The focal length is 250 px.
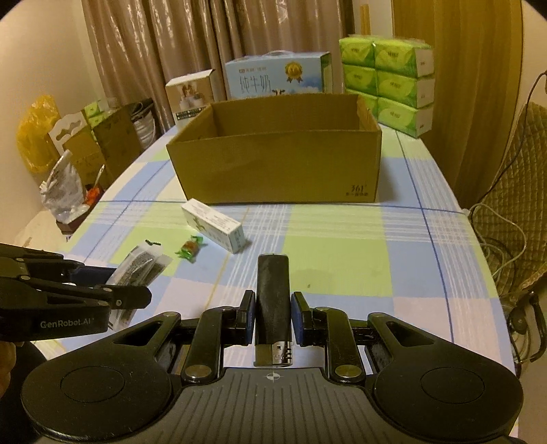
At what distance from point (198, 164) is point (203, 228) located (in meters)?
0.106

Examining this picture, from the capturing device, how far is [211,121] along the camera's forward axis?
517 millimetres

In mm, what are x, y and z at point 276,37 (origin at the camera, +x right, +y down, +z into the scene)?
(21, -1141, 1149)

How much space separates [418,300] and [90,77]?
240.3cm

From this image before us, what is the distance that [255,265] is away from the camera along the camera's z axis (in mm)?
344

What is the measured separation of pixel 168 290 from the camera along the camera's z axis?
325 millimetres

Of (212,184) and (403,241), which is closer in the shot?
(403,241)

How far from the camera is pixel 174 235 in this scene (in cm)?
41.0

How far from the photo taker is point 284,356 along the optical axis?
113mm

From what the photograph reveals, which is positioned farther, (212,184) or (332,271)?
(212,184)

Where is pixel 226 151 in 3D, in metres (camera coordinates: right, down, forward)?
(-0.070, -0.127, 0.369)

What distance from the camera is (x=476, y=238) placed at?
1.028ft

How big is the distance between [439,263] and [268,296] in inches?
11.15

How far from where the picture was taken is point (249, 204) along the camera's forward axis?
0.445m

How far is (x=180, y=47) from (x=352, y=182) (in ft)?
5.194

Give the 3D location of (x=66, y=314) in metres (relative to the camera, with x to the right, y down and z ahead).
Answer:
(-0.109, 0.042, 0.099)

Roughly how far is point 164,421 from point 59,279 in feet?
0.689

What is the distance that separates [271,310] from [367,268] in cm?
22.3

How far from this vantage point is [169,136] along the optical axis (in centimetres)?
75.4

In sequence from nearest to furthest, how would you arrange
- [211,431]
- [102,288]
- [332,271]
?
[211,431] → [102,288] → [332,271]

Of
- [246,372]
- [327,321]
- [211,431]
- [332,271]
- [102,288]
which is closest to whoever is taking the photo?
[211,431]

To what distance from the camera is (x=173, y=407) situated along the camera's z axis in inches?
1.69

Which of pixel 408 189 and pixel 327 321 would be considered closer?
pixel 327 321
